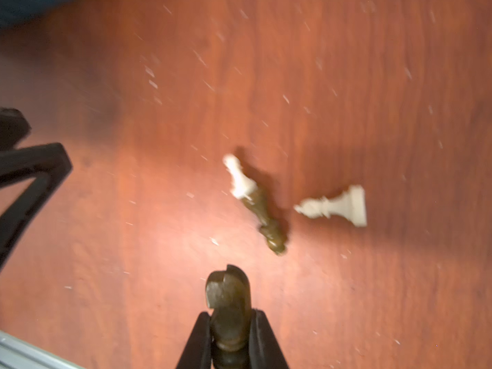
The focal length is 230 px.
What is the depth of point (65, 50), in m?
0.186
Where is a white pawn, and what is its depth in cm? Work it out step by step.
Location: (238, 177)
Edge pixels: (222, 159), (249, 195)
Size in the image = √((249 - 222)² + (195 - 159)²) = 45 px
Actual size ≈ 3.1 cm
Distance = focal length × actual size / size in the image = 230 × 3.1 / 45 = 15.8 cm
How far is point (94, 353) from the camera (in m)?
0.239
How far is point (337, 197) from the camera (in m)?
0.139
